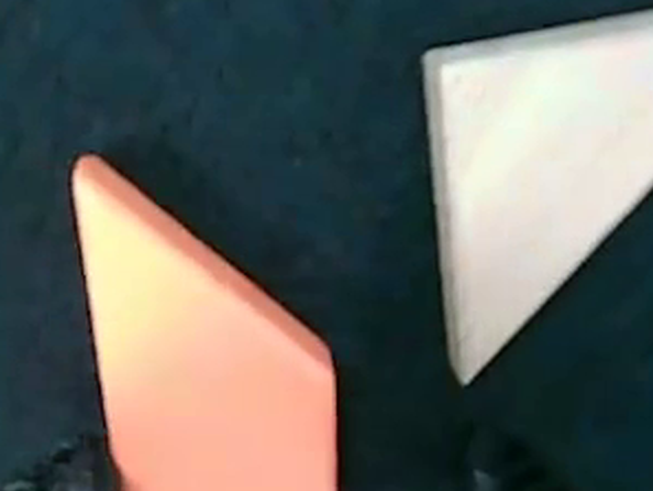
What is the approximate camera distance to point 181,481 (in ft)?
0.375

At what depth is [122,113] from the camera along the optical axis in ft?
0.339

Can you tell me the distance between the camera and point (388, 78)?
0.106 m

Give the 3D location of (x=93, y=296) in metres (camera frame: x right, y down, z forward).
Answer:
(-0.025, 0.005, 0.107)

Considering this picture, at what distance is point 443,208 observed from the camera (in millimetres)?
105

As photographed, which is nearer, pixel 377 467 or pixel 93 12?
pixel 93 12

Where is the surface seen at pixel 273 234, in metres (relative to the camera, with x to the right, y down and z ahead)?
(-0.006, -0.001, 0.110)

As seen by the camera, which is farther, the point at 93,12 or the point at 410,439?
the point at 410,439

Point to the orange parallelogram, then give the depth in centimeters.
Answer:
(214,423), 11.0 centimeters

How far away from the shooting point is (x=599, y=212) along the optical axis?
10.5cm

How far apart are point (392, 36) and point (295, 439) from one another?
4.3 centimetres

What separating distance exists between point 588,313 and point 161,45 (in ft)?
0.183

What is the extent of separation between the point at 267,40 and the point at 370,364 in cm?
3.8

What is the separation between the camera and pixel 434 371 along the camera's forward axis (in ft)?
0.386

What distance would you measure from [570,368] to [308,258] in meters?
0.033

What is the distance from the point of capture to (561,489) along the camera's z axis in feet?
0.363

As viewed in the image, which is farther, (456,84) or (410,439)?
(410,439)

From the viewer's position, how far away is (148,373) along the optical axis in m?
0.109
